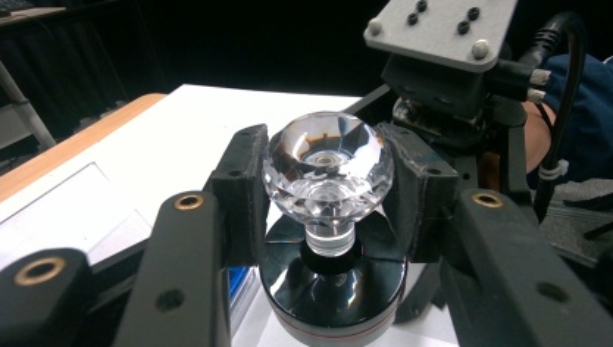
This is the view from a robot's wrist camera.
how far away is the point at (106,72) from the camera in this shot
Reply in plain English.
The depth is 209.6 centimetres.
What distance separates the point at (334,72) from the camera? Reply in plain English.
99.7 centimetres.
What depth would a depth sensor at the camera report for the point at (31,18)? Reply in plain English.
The camera is 99.4 centimetres from the point at (31,18).
Does the point at (218,108) or the point at (529,66) sit farther from the camera? Reply in plain English.
That would be the point at (218,108).
What's the range from the camera to the point at (494,47)? Reply in plain English.
The camera is 12.4 centimetres from the point at (494,47).
What's the distance to the point at (541,280) from the camera position? Reply in plain English.
Looks like 5.1 centimetres.
how far between the point at (218,108) and the point at (541,280)
Reply in plain English.
About 50.5 centimetres.
